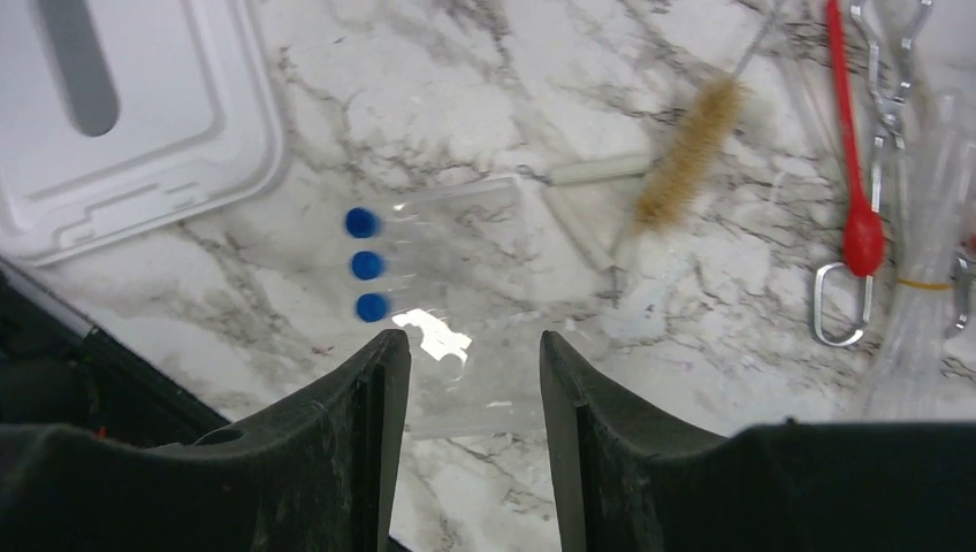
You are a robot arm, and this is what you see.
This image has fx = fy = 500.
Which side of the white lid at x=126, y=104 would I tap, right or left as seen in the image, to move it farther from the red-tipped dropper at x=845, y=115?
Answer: right
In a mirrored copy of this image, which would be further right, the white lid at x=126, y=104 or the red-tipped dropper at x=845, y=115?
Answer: the white lid
